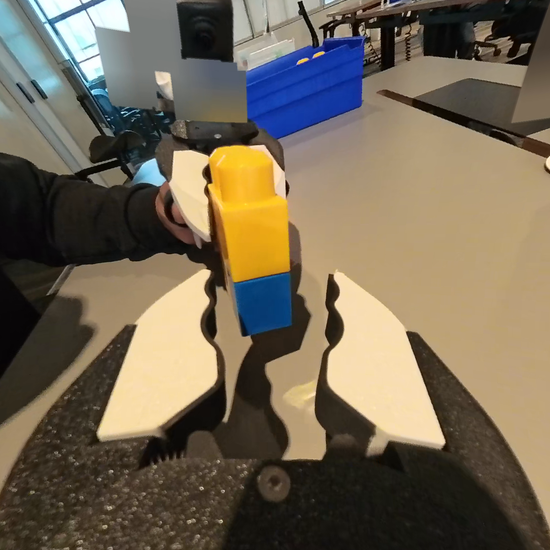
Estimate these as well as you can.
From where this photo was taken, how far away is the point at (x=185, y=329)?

The estimated depth of the point at (x=185, y=329) from the camera is 8.6 cm.

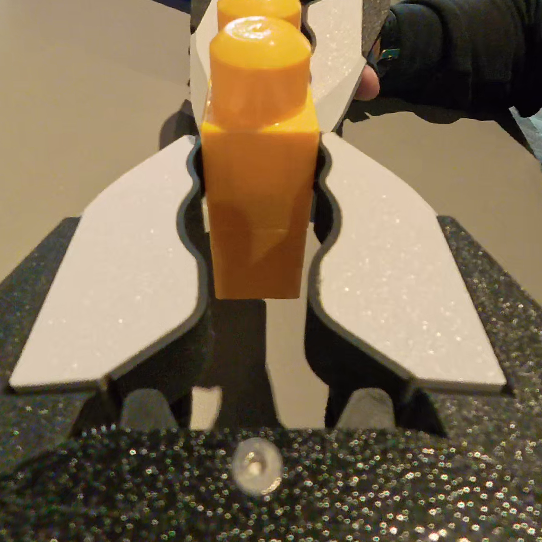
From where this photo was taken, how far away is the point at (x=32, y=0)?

The estimated depth of the point at (x=32, y=0) from the camera is 27.1 cm.

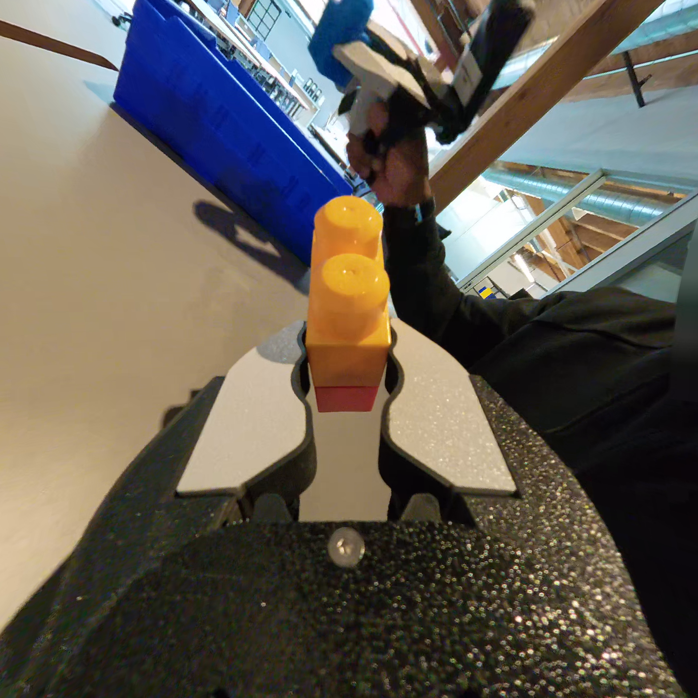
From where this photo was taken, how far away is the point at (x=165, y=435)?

The estimated depth of the point at (x=165, y=435) from the camera is 7.3 cm.

